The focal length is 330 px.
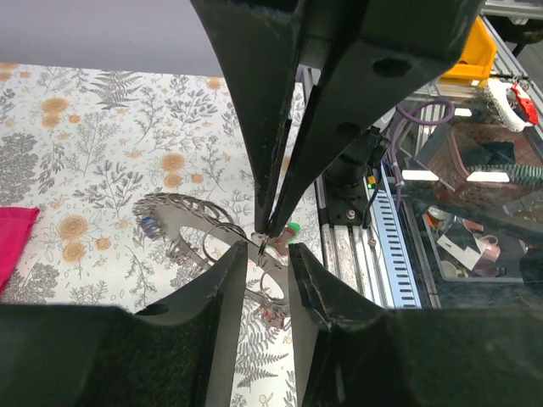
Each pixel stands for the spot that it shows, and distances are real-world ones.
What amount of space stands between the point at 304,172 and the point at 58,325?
0.309 feet

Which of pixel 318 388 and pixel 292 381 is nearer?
pixel 318 388

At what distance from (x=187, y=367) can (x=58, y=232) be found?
19.97 inches

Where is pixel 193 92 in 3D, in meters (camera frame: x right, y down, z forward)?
(-0.164, -0.234, 0.668)

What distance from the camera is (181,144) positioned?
586mm

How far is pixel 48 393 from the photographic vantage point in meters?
0.029

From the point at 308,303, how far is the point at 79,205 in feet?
1.691

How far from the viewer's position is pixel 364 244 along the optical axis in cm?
50.9

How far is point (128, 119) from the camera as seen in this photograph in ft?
1.993

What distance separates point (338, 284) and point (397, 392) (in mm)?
63

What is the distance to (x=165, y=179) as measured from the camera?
1.773ft

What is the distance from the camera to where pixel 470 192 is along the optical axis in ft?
1.965

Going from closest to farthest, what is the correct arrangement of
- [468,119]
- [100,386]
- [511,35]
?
[100,386], [468,119], [511,35]

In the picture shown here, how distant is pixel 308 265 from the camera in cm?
11.1

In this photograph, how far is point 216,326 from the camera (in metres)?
0.073

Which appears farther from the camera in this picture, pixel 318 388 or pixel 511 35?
pixel 511 35

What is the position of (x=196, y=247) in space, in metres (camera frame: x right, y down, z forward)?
(-0.112, 0.057, 0.480)
